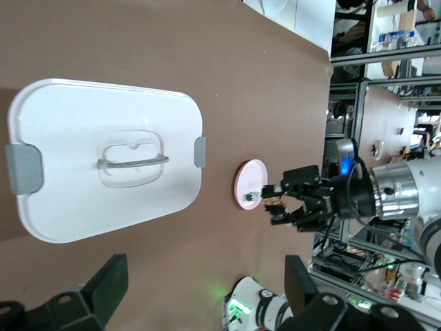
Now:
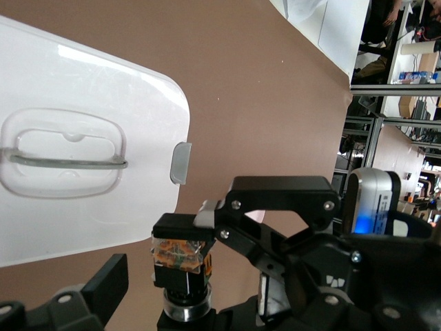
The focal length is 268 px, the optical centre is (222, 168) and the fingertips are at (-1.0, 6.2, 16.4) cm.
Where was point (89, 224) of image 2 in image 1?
[150, 201]
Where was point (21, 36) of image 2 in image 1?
[98, 91]
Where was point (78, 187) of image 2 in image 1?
[141, 178]
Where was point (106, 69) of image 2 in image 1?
[145, 98]
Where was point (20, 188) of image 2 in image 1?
[109, 183]
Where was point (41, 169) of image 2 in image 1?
[120, 170]
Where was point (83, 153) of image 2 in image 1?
[140, 155]
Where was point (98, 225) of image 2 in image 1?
[155, 201]
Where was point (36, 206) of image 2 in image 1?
[119, 193]
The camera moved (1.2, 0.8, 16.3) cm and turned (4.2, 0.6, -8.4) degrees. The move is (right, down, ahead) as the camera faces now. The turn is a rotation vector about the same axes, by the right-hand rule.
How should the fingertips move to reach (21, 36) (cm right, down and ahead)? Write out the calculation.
Same point in image 1: (98, 91)
Lens distortion: small
With the camera's turn undone = (98, 91) rotated by (-4.2, -0.6, 8.4) degrees = (108, 94)
Disparity in x = 108 - 21 = 87 px
Pixels from centre = 108 - 222 = -114 px
Depth = (focal length * move right - pixels from centre * move ahead) / disparity = (268 * 1.2 - (-114) * 16.3) / 87 = (321.6 - (-1858.2)) / 87 = 2179.8 / 87 = 25.1 cm
Right of the camera ~ -19.1 cm
Down from the camera ~ -12.5 cm
From the fingertips = (right, down, depth) - fingertips = (-19.1, -12.5, 25.1) - (-1.0, 6.2, 16.4) = (-18.1, -18.7, 8.7) cm
Is that point where the fingertips would close? no
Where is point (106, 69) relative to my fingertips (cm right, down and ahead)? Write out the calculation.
Same point in image 1: (145, 98)
Lens distortion: small
With the camera's turn undone = (145, 98) rotated by (-4.2, -0.6, 8.4) degrees = (153, 108)
Disparity in x = 153 - 106 = 47 px
Pixels from centre = 153 - 222 = -69 px
Depth = (focal length * move right - pixels from centre * move ahead) / disparity = (268 * 1.2 - (-69) * 16.3) / 47 = (321.6 - (-1124.7)) / 47 = 1446.3 / 47 = 30.8 cm
Right of the camera ~ -13.5 cm
Down from the camera ~ -11.5 cm
From the fingertips = (right, down, depth) - fingertips = (-13.5, -11.5, 30.8) - (-1.0, 6.2, 16.4) = (-12.5, -17.7, 14.4) cm
Is that point where the fingertips would close? no
